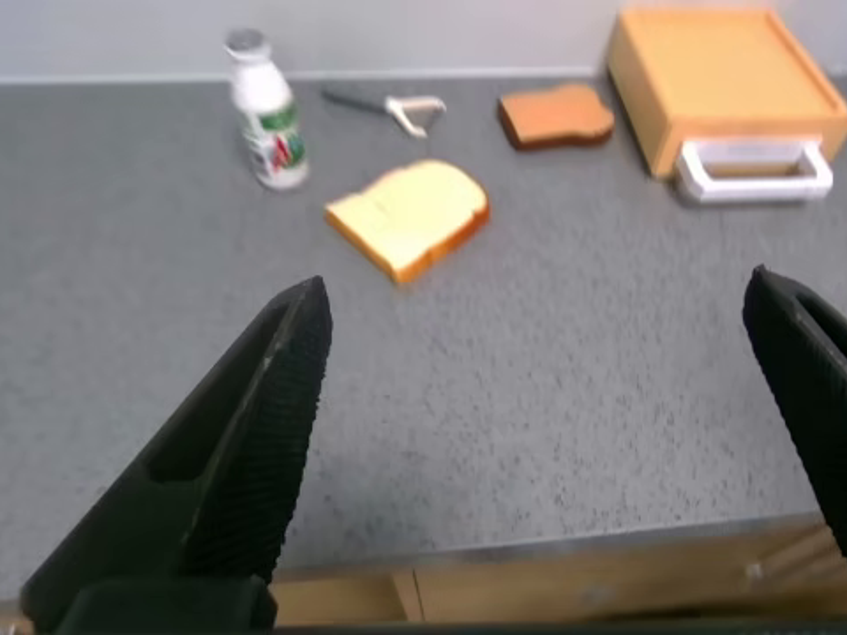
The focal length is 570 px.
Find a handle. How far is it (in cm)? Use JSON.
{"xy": [704, 152], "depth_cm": 57.0}
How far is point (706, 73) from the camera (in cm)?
60.2
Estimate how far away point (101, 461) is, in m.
0.40
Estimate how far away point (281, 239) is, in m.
0.53
